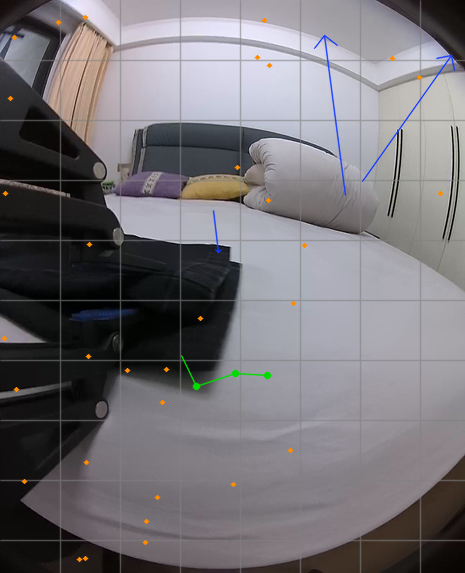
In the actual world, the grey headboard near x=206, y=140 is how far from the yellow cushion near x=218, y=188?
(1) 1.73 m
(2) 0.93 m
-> (2) 0.93 m
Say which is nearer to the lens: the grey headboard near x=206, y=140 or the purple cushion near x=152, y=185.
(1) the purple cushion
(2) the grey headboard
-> (1) the purple cushion
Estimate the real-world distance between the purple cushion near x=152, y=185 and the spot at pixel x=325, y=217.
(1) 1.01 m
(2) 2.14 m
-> (1) 1.01 m
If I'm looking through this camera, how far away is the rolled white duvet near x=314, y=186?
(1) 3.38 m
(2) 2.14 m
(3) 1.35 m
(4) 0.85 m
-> (4) 0.85 m
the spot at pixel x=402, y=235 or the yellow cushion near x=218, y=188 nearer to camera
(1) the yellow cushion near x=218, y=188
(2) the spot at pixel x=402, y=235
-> (1) the yellow cushion near x=218, y=188
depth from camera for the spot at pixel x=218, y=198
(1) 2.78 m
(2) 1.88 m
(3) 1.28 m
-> (3) 1.28 m
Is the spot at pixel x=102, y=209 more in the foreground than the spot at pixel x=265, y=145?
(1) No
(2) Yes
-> (2) Yes
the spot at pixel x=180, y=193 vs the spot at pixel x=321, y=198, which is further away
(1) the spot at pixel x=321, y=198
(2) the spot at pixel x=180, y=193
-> (2) the spot at pixel x=180, y=193
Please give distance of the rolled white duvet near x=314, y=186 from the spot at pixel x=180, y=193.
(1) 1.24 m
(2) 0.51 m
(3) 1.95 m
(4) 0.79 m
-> (4) 0.79 m
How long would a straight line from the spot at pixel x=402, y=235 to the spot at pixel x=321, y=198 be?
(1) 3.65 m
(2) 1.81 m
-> (2) 1.81 m
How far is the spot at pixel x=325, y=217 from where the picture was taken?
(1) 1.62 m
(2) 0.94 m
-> (2) 0.94 m
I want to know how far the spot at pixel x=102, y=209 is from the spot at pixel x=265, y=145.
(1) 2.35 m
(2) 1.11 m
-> (2) 1.11 m
